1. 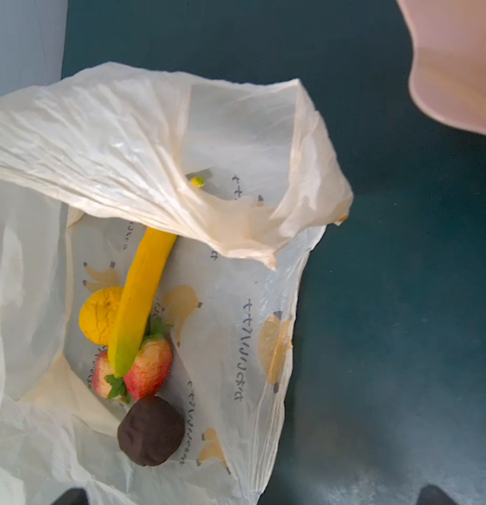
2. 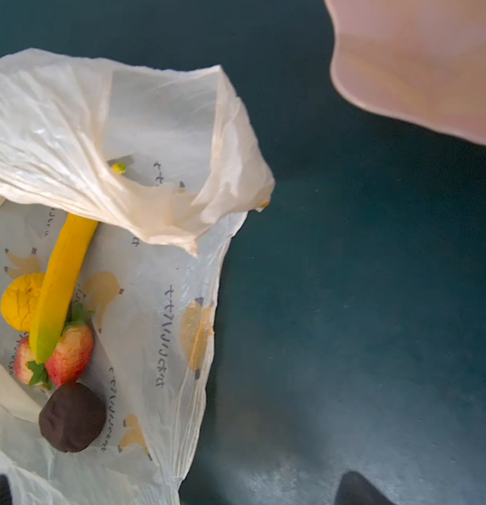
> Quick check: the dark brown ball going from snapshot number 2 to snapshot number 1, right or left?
Right
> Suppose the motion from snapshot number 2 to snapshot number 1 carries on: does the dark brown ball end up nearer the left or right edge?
Right
